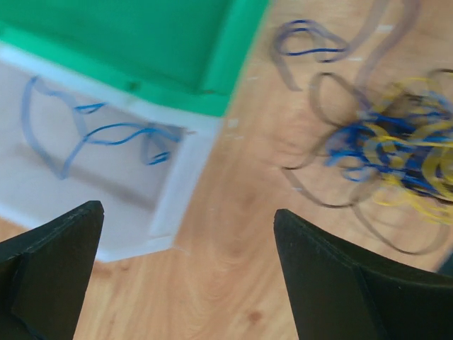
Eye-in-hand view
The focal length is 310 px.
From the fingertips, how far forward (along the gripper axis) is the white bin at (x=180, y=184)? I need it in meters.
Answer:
Still 0.062 m.
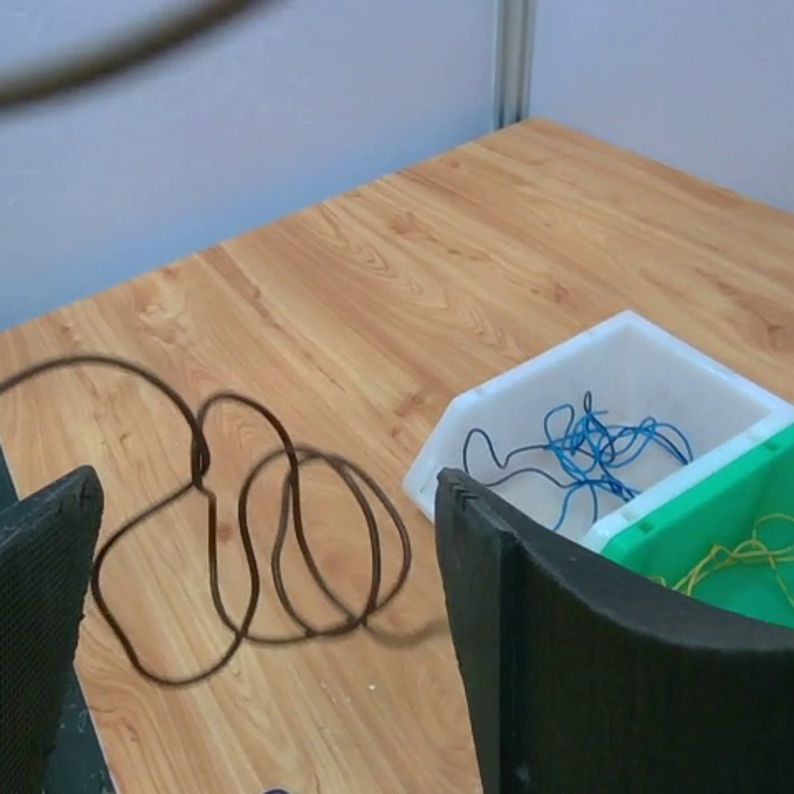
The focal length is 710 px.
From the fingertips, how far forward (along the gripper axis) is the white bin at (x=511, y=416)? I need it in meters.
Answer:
Still 0.190 m.
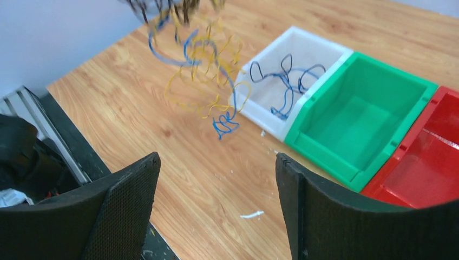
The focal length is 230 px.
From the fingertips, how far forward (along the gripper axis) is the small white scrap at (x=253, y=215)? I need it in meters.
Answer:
Still 0.039 m.
